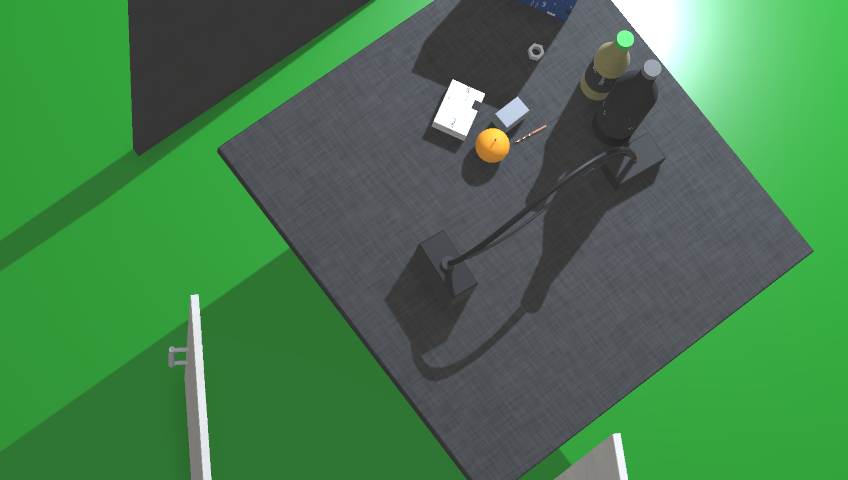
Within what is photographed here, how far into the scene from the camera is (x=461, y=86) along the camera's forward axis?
3532 mm

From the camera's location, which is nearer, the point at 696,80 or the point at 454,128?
the point at 454,128

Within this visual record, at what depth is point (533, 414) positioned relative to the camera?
3420 mm

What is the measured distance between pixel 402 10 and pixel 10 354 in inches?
43.20

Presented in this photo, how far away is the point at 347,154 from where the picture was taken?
11.485ft

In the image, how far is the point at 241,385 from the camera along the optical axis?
3995 millimetres

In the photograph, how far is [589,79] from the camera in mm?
3529

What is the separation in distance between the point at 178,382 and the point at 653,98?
118.6cm

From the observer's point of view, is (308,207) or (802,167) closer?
(308,207)

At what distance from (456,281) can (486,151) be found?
25.2 cm

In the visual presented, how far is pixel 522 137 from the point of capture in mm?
3550

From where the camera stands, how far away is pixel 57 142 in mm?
4079

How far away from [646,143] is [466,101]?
328 millimetres

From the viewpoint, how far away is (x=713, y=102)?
429.0 cm

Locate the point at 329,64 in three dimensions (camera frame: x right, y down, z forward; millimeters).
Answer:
(-199, -370, 4200)

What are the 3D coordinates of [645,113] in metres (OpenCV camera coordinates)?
(0.379, -0.217, 3.414)

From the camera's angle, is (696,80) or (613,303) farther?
(696,80)
